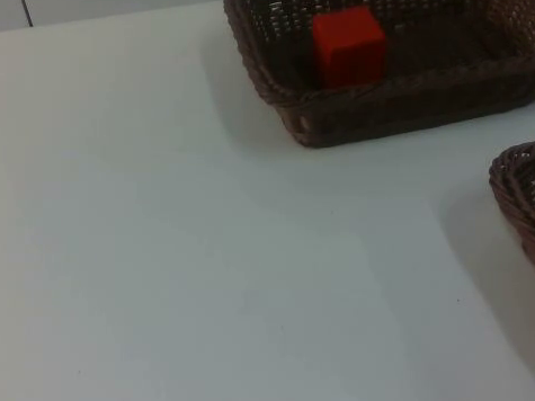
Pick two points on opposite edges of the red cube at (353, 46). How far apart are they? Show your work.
Physical size ≈ 5.7 cm
Opposite edges: (316, 51), (385, 42)
Size in pixels = √((385 - 316)² + (51 - 42)²) = 70 px
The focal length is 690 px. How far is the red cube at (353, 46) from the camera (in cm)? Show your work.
Distance from the camera = focal length · physical size / size in pixels = 690 · 5.7 / 70 = 56.2 cm
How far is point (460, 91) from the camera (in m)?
0.552
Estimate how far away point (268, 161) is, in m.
0.583
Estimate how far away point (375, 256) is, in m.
0.512
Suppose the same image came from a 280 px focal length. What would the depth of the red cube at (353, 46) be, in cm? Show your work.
Distance from the camera = focal length · physical size / size in pixels = 280 · 5.7 / 70 = 22.8 cm
